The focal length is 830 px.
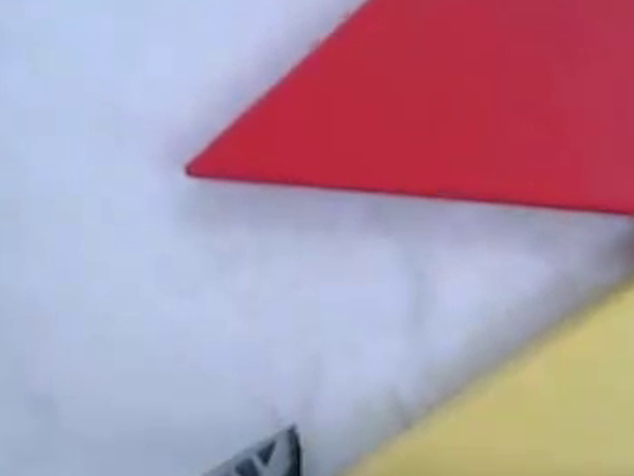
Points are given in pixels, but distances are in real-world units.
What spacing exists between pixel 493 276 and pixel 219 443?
0.156 ft

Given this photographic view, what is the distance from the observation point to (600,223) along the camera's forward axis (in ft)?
0.37

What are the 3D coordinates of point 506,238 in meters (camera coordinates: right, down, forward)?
(0.026, 0.000, 0.115)

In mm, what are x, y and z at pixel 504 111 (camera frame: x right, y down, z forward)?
(24, -16, 108)

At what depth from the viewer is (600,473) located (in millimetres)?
114

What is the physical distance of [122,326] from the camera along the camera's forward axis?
0.406 ft

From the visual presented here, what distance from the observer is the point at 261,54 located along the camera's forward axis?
117 mm

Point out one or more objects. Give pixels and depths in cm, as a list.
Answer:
- yellow triangle (588, 385): 11.2 cm
- red triangle (568, 76): 10.6 cm

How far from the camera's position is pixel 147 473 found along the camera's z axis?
12.5 cm

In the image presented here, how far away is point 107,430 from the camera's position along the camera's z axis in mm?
126

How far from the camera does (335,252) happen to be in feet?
0.39

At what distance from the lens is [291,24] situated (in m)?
0.12

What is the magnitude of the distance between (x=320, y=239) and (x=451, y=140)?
2.3 cm

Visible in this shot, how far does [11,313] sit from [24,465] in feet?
0.08

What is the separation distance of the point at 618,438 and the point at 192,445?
0.06 meters
